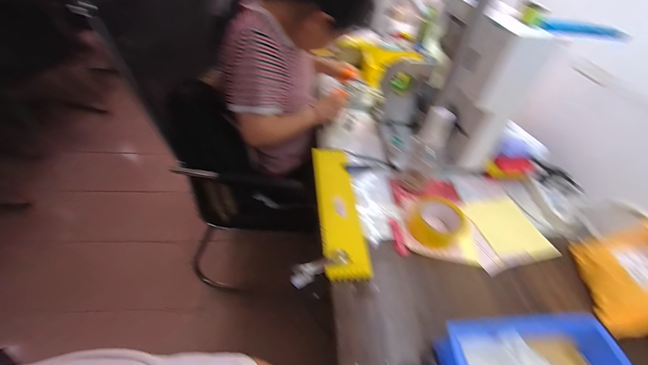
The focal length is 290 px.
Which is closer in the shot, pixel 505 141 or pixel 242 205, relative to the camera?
pixel 505 141

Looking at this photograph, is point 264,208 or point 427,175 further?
point 264,208

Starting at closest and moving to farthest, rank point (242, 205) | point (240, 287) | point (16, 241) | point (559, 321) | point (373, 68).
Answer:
point (559, 321)
point (242, 205)
point (373, 68)
point (240, 287)
point (16, 241)

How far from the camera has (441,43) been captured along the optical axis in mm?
782

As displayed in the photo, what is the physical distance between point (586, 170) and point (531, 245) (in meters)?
0.26

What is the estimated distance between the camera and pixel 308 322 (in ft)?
3.95

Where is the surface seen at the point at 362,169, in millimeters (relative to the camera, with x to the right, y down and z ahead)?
(99, -32, 736)

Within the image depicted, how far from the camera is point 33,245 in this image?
60.24 inches

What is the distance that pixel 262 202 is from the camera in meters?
0.96

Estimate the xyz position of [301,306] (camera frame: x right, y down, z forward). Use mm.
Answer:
(-95, 525, 1208)

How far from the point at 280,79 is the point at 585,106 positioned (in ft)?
2.41

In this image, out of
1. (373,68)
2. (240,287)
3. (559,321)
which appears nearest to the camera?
(559,321)

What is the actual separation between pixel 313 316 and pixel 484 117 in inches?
38.91

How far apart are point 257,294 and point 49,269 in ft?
2.79

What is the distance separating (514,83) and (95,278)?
5.235 feet

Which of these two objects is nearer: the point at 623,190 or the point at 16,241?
the point at 623,190

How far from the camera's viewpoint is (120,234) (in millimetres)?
1823

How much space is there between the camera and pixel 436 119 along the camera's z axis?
577 millimetres

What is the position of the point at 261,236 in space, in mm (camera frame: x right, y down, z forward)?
(-265, 227, 1209)

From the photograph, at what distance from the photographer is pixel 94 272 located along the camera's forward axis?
1212 mm

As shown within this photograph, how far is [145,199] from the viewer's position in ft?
5.66

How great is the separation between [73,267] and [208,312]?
0.60 metres

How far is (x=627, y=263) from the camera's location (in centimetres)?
49.3
